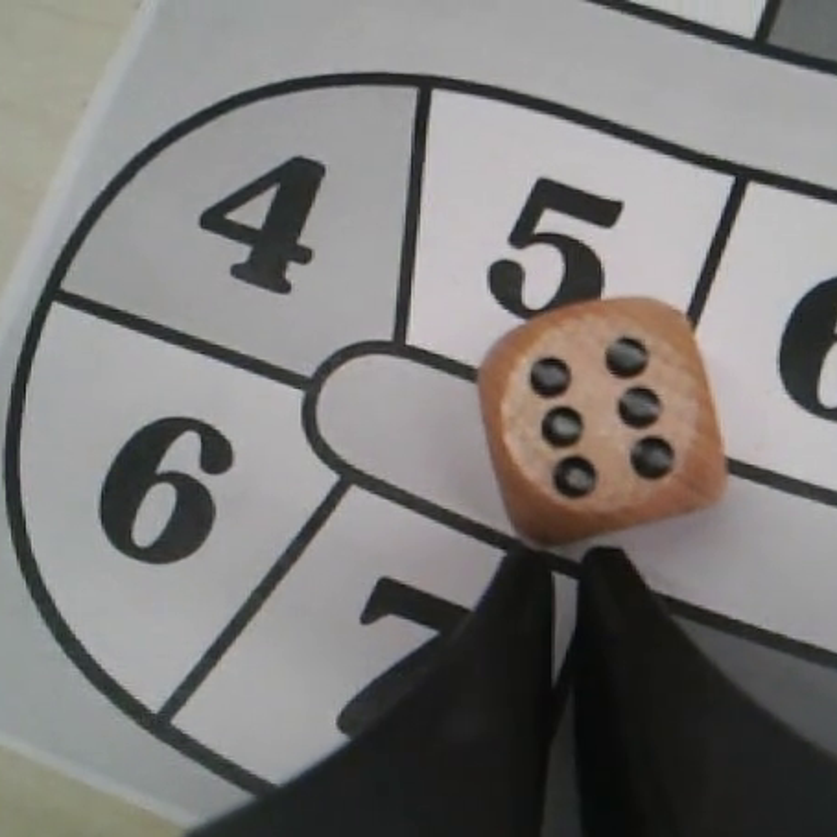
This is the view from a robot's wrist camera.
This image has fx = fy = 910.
Query: To get to the die in this view, which way must the board at column 227, row 511 slide, left or right?
Result: Right.
Query: Is the gripper opening of 0.7 in wide enough to fit around the die? Return a boolean.
Result: False
